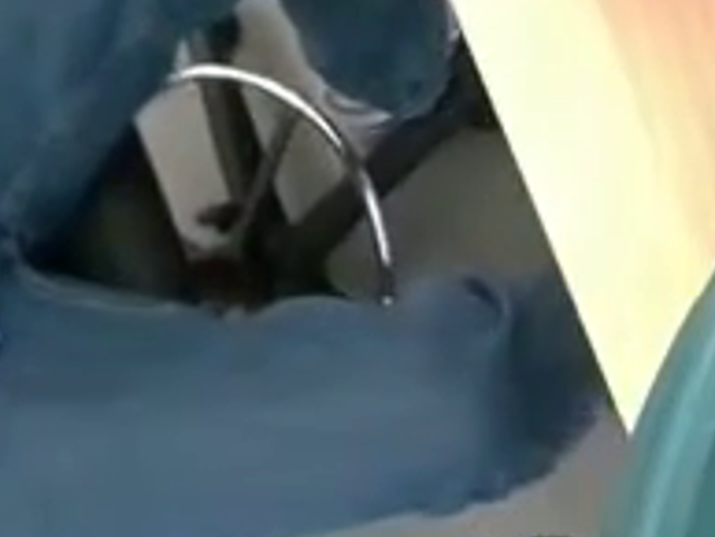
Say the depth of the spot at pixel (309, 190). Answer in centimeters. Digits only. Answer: 136.1
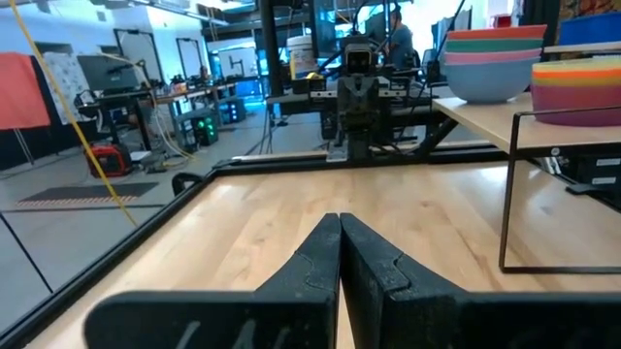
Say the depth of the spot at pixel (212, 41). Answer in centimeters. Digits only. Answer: 496.9
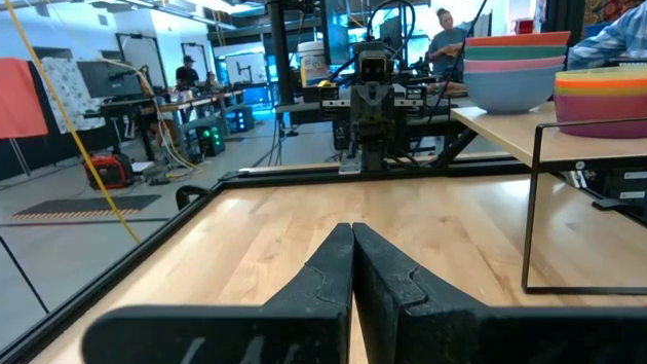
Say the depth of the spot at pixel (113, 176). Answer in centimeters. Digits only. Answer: 374.1
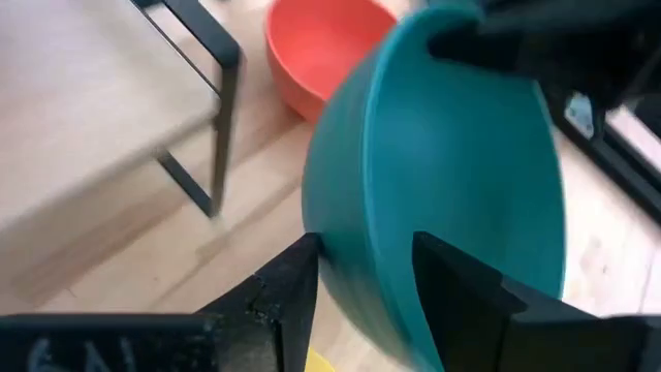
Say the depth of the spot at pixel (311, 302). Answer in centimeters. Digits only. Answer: 8.9
